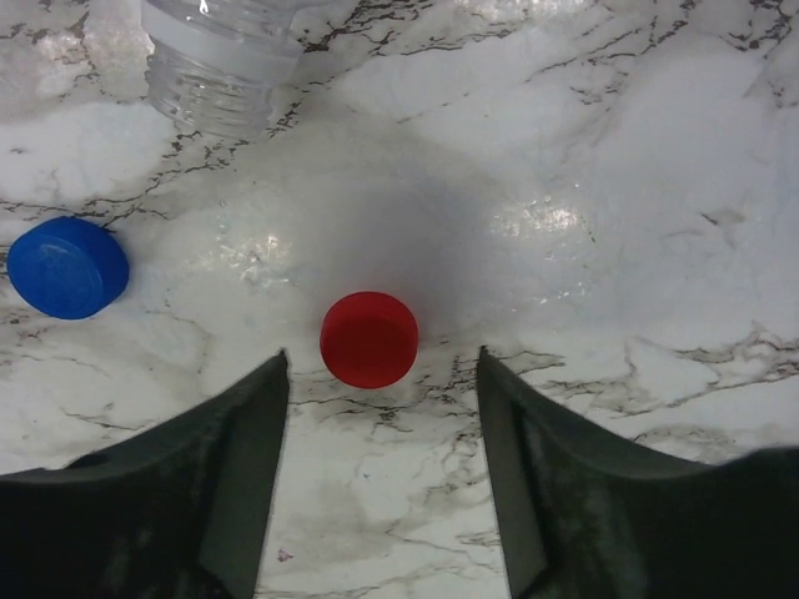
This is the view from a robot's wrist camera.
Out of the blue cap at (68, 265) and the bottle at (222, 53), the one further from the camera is the blue cap.
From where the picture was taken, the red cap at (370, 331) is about 15.3 cm away.
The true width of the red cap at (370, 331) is 3.0 cm.
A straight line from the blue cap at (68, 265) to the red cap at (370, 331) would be 9.1 cm long.
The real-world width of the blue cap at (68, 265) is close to 3.1 cm.
